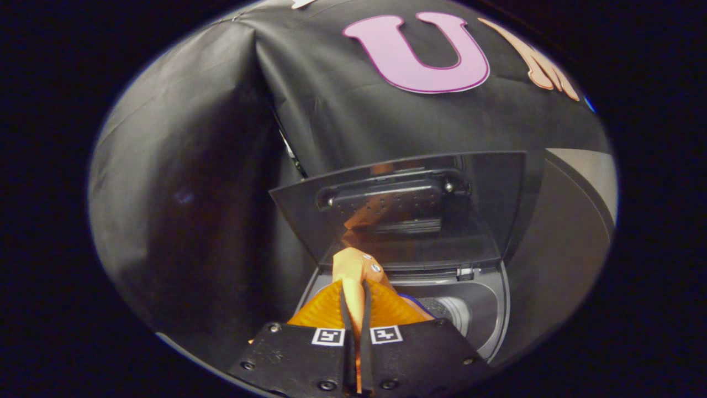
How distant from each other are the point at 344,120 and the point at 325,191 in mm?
262

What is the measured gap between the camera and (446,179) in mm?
173

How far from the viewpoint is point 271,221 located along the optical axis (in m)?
0.372

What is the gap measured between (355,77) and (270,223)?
426 millimetres

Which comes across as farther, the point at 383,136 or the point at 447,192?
the point at 383,136

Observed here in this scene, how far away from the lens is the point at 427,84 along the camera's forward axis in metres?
0.278

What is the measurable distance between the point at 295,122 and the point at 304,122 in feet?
0.061

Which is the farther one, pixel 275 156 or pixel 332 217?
pixel 275 156

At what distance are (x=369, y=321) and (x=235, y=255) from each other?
350mm

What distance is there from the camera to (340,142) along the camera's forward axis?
408 millimetres

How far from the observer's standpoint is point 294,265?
16.34 inches

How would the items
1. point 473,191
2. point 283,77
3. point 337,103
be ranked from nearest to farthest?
point 473,191, point 283,77, point 337,103

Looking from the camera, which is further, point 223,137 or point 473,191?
point 223,137

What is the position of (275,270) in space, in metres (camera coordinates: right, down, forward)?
(-0.207, 0.185, 0.394)

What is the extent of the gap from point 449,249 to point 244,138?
0.427m

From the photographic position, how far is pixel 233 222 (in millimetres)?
295

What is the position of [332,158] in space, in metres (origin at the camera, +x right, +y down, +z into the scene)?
(-0.060, -0.128, 0.405)

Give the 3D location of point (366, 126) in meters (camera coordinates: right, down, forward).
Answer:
(0.020, -0.214, 0.388)

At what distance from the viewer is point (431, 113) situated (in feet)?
1.060

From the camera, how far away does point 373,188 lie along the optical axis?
197mm

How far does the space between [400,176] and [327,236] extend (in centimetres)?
15.6

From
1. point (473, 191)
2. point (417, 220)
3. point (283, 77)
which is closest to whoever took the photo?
point (473, 191)

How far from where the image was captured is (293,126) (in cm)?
34.0
